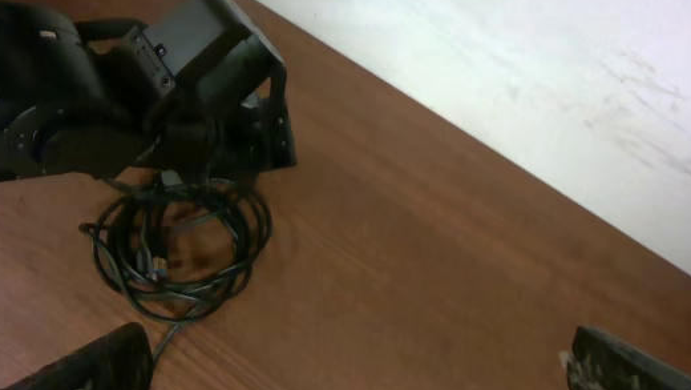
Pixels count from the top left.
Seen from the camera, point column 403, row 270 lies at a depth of 19 in.
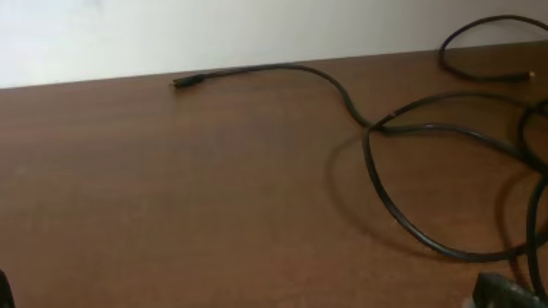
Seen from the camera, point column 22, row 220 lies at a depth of 15 in.
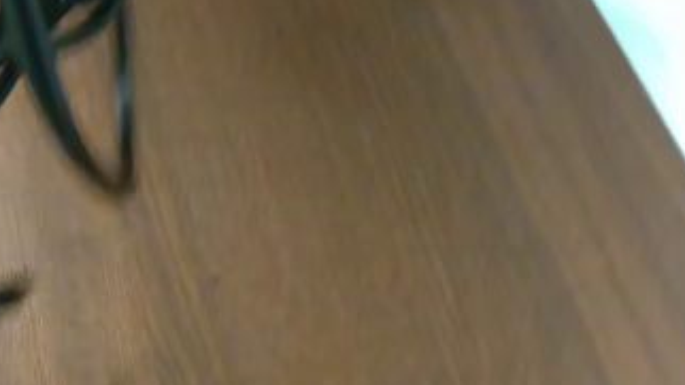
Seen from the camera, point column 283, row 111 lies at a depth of 19 in.
